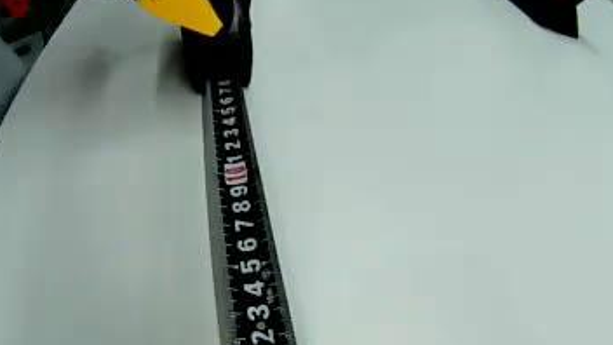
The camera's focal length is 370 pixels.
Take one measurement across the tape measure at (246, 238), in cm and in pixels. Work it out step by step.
Actual span: about 2.7 cm
Edge pixels: (212, 246), (270, 234)
Span in the image = sqrt((270 - 212)^2 + (246 - 234)^2) = 59 px
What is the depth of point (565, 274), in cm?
14.3
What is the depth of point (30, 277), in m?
0.155
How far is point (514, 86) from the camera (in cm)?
24.8
